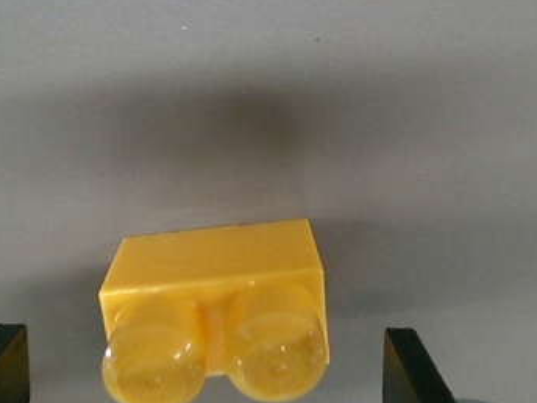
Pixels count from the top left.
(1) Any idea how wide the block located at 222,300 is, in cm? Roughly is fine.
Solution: 6 cm
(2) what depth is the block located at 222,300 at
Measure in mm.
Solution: 168 mm
